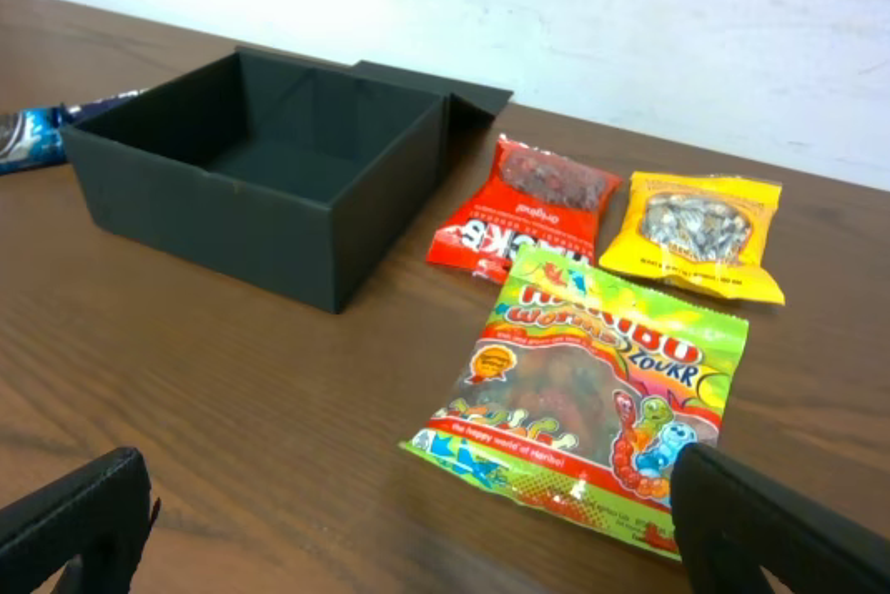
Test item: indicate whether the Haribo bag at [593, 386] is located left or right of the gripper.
right
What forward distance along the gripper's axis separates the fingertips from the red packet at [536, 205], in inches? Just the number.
12
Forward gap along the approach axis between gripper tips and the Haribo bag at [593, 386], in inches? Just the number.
6
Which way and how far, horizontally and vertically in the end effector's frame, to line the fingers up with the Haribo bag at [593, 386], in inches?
4 to the right, then 4 down
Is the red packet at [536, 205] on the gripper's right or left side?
right
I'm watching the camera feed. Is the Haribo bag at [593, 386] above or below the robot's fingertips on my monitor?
above
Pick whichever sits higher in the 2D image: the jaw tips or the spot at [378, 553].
the jaw tips
